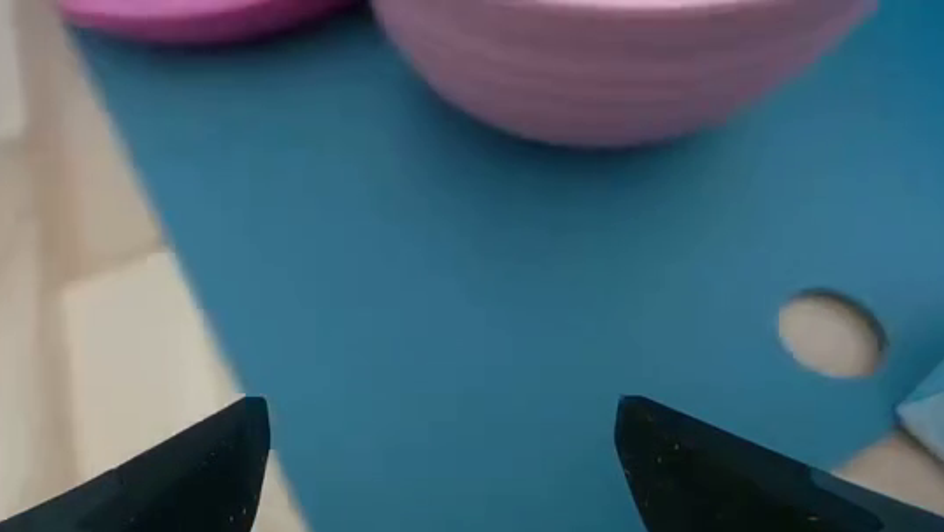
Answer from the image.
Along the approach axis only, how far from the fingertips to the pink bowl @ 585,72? 4.1 centimeters ahead.
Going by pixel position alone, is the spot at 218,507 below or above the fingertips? In the 2D image, the spot at 218,507 is below the fingertips.
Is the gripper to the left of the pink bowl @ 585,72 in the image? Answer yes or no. Yes.
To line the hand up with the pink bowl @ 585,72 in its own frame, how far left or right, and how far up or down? Move the gripper 3.2 centimeters right and 6.3 centimeters up.
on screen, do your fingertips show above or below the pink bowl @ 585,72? The fingertips appear below the pink bowl @ 585,72 in the image.
